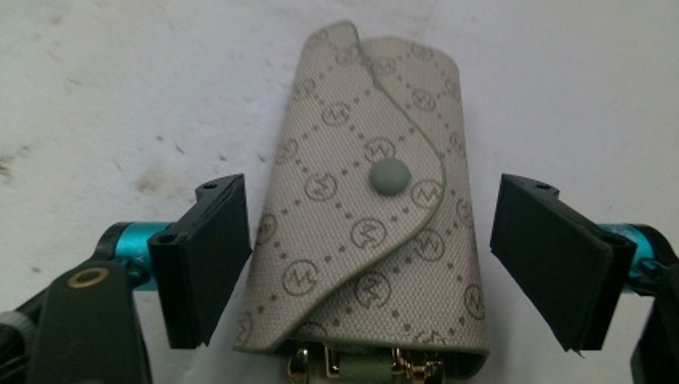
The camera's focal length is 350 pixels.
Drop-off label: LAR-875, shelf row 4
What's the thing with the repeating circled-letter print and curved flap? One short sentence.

It looks like a small key pouch.

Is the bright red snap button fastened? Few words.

The snap is grey-green, and it's fastened.

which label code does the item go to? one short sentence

It goes to LAR-875.

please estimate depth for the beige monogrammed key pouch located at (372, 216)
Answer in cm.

8.6 centimeters

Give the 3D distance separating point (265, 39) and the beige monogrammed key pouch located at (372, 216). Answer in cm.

11.2 centimeters

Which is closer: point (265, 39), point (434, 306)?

Point (434, 306)

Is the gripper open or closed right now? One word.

Open

